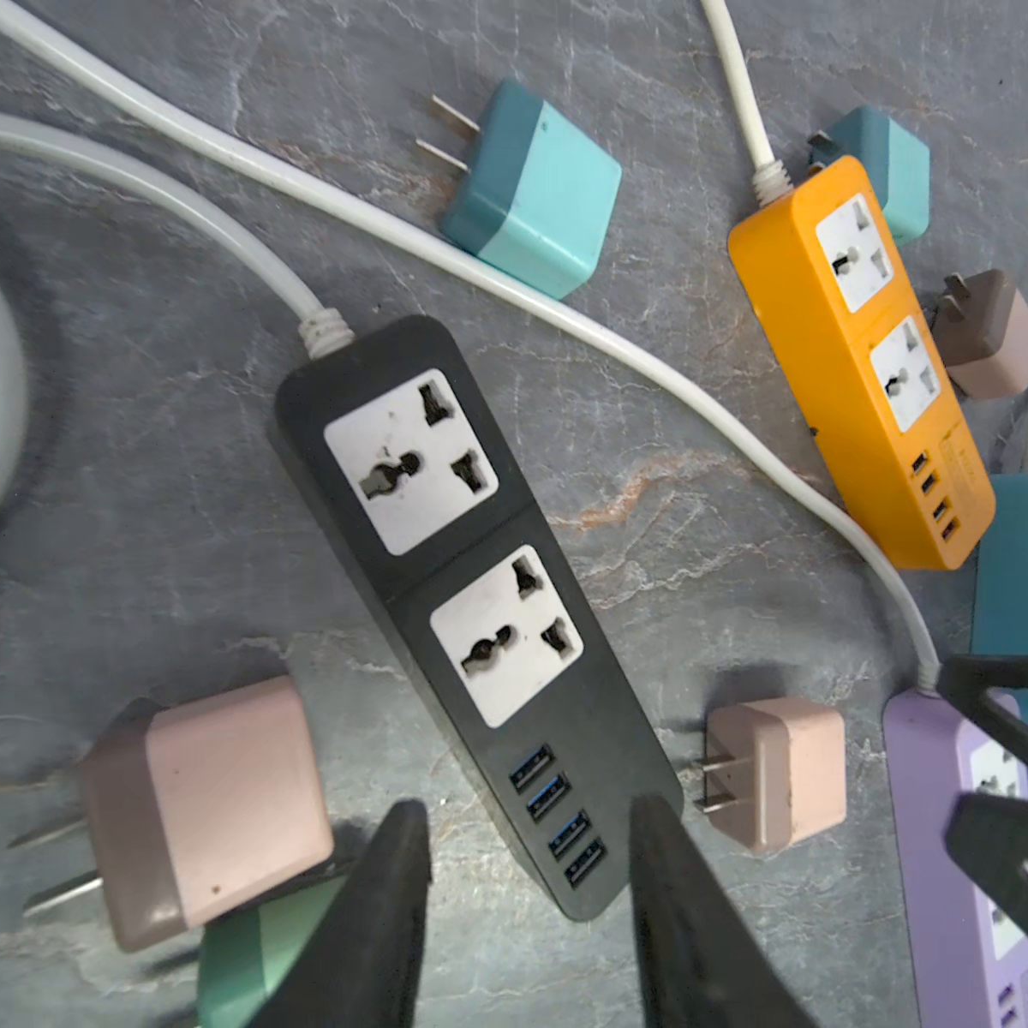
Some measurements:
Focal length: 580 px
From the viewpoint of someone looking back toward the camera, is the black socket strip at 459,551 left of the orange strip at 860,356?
no

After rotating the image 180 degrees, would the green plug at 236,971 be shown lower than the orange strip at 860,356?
no

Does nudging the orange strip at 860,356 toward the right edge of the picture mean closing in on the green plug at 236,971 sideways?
no

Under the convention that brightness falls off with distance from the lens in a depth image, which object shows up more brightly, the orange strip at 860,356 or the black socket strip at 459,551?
the black socket strip

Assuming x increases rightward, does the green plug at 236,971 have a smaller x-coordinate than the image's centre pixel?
yes

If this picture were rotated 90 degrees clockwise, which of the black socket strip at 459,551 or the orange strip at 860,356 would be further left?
the black socket strip

